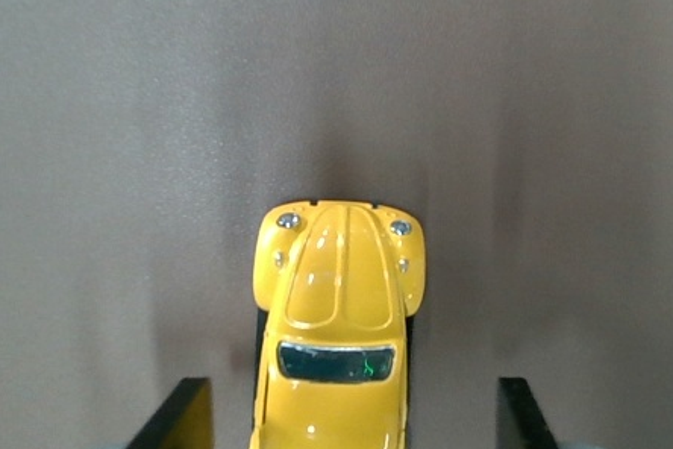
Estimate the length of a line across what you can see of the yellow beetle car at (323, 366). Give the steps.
True size ≈ 3.9 cm
Edge pixels: (259, 364), (407, 370)
Size in pixels = √((407 - 259)² + (370 - 364)²) = 148 px
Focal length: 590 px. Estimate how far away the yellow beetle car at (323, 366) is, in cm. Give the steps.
Depth = focal length · true size / size in pixels = 590 · 3.9 / 148 = 15.5 cm
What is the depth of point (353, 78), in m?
0.172
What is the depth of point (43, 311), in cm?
16.9
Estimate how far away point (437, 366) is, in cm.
18.2
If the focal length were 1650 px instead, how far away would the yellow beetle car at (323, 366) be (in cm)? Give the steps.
Depth = focal length · true size / size in pixels = 1650 · 3.9 / 148 = 43.5 cm
